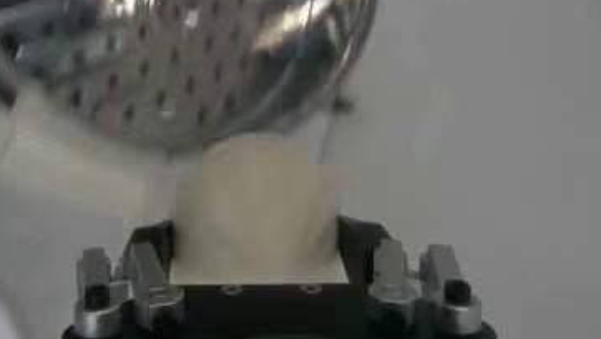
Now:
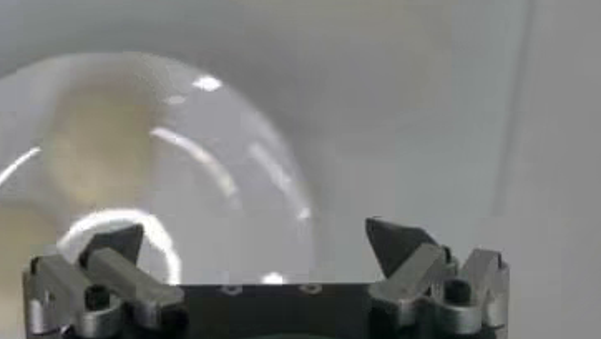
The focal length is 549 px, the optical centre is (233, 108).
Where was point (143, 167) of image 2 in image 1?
out of view
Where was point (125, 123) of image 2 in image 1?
out of view
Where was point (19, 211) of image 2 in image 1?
out of view
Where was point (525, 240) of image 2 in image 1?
out of view
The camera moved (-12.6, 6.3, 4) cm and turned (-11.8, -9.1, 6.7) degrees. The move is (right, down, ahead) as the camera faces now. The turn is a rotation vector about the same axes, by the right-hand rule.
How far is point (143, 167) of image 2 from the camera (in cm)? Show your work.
Same point in image 1: out of view, so can't triangulate
Estimated depth: about 40.4 cm
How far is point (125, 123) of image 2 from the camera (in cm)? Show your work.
Same point in image 1: out of view, so can't triangulate
Estimated depth: about 39.4 cm
